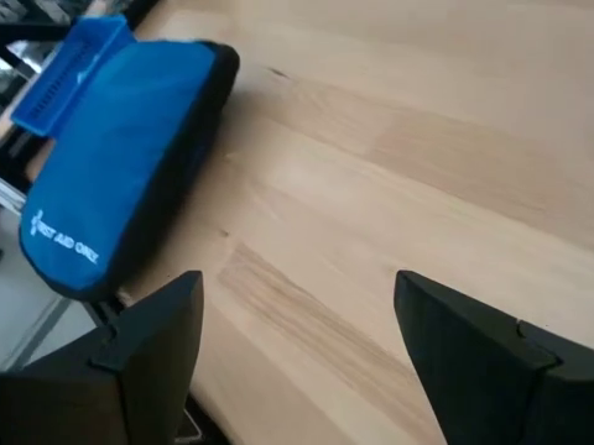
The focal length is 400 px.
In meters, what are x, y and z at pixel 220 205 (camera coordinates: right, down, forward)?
(-0.060, -0.013, 0.311)

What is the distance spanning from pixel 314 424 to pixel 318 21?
12.45 inches

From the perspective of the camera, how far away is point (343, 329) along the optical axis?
230mm

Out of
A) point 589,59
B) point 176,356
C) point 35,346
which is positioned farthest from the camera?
point 35,346

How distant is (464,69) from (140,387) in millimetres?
276

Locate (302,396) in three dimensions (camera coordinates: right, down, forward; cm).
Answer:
(0.3, 9.7, 22.4)

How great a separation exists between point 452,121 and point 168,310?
23.0 cm

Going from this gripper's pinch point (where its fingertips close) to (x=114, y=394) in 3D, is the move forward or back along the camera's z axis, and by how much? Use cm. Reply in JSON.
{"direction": "back", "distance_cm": 5.6}

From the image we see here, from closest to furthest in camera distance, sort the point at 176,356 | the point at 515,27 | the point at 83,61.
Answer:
the point at 176,356, the point at 515,27, the point at 83,61

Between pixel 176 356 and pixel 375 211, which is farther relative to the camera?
pixel 375 211

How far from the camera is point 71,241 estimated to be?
0.979 feet

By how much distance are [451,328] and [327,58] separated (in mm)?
290

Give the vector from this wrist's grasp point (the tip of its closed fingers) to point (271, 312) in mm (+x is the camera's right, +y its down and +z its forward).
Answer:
(-19, 39, 144)

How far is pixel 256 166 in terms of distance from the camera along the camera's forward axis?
31.2cm

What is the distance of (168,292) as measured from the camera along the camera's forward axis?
0.284 feet

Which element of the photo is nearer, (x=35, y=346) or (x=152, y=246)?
(x=152, y=246)

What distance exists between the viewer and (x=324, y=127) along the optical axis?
298mm

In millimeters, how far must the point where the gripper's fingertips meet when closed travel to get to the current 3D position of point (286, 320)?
144

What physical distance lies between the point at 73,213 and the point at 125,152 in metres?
0.065

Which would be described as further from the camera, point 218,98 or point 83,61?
point 83,61

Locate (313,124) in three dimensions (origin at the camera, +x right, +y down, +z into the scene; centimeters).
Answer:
(1.2, -7.4, 30.5)

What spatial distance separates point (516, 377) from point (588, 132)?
0.206 meters

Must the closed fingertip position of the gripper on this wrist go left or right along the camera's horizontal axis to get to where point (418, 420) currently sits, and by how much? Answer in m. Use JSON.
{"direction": "right", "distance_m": 0.056}

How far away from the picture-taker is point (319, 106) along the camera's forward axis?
0.309 m

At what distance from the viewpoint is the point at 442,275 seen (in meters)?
0.220

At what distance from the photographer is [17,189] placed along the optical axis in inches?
17.33

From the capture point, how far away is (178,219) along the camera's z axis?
0.324m
